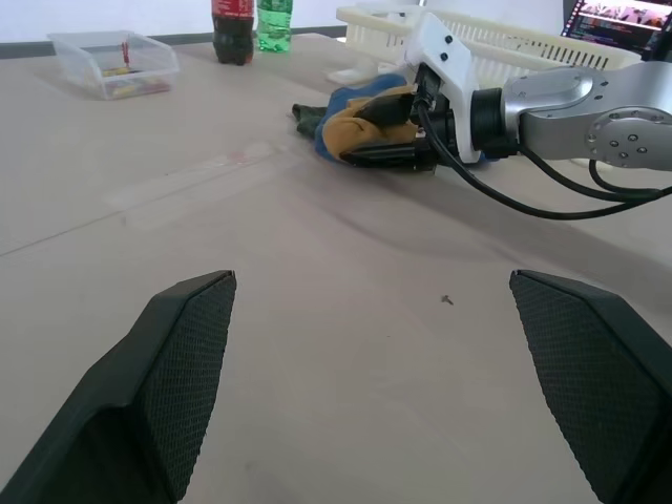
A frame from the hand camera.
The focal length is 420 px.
Prompt: Depth of point (317, 218) from the viewer?
Response: 30.8 centimeters

Prompt: Is point (439, 352) nearer the camera than point (467, 465) is?
Response: No

Prompt: How far off is point (65, 65) from whoever took this picture?
Response: 47.8 centimeters

Prompt: Distance of point (519, 87) from the lens?
Response: 30.3 centimeters

Prompt: depth of point (169, 90)
Response: 50.2 centimeters

Prompt: How far from the camera would you say point (246, 467) is?
Response: 15.4 centimeters

